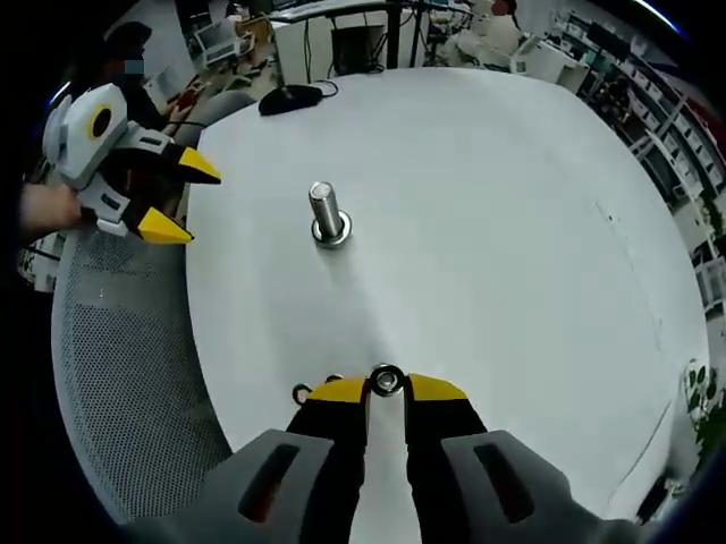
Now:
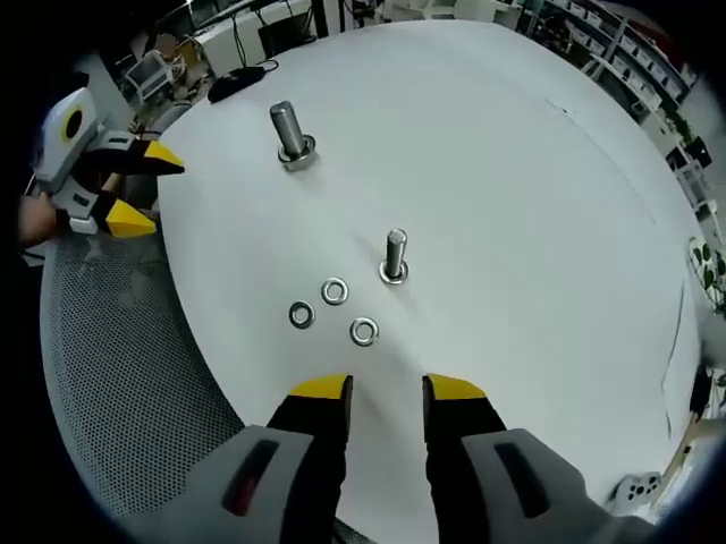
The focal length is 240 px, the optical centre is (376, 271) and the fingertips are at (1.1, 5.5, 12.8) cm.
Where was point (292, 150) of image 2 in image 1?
[327, 230]
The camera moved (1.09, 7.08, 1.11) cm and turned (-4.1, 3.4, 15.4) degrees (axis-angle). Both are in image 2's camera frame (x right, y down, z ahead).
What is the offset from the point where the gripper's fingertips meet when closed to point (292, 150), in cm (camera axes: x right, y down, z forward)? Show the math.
In image 1: (327, 230)
Lens distortion: too large to triangulate
Estimated depth ≈ 18.1 cm
Right of the camera ≈ -7.4 cm
Down from the camera ≈ -10.6 cm
From the fingertips = (right, down, depth) - fingertips = (-7.4, -10.6, 18.1) - (1.1, 5.5, 12.8) = (-8.5, -16.1, 5.3) cm
Between the fingers? no
